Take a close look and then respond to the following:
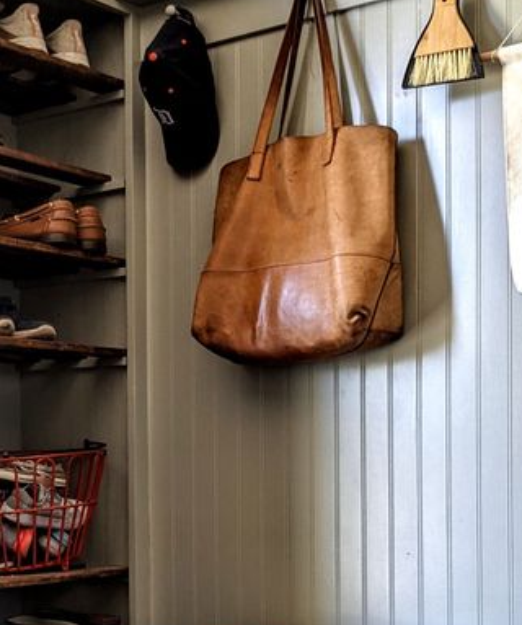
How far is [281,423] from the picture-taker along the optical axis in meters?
2.77

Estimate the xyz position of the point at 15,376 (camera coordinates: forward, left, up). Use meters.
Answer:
(3.22, 0.66, -0.17)

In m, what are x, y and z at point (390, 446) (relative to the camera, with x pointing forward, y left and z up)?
(2.60, -0.28, -0.29)

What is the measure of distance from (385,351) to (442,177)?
38cm

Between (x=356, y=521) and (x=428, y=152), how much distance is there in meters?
0.80

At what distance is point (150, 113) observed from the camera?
307 centimetres

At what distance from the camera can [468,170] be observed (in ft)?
8.39

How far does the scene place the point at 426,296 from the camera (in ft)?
8.48

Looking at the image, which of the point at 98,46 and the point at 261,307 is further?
the point at 98,46

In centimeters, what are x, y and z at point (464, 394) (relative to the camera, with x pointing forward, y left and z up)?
(251, -41, -17)

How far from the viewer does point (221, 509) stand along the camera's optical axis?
2.85 metres

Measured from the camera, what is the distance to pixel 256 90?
9.48ft

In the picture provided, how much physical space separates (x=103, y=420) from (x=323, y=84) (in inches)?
38.0

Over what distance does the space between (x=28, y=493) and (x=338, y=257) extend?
87 cm

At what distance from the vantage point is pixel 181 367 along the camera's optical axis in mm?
2954

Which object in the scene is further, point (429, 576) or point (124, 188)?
point (124, 188)

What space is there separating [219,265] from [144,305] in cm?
38

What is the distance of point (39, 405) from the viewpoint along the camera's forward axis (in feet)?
10.4

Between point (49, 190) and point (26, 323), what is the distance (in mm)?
417

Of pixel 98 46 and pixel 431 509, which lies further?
pixel 98 46

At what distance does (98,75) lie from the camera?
9.80ft
